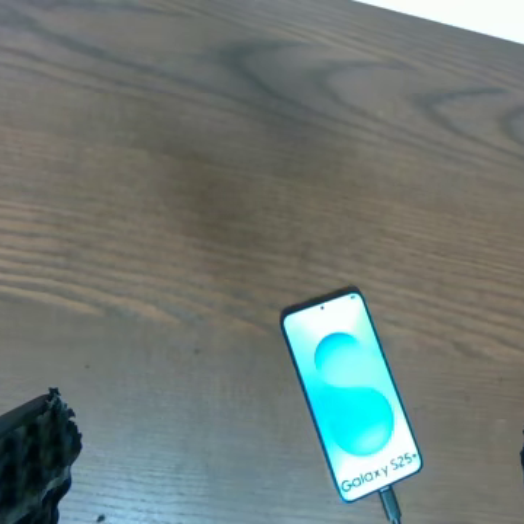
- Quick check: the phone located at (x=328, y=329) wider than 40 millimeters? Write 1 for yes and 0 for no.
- 1
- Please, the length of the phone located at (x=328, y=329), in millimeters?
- 164 millimeters.
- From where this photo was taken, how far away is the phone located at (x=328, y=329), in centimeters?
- 39.8 centimeters.
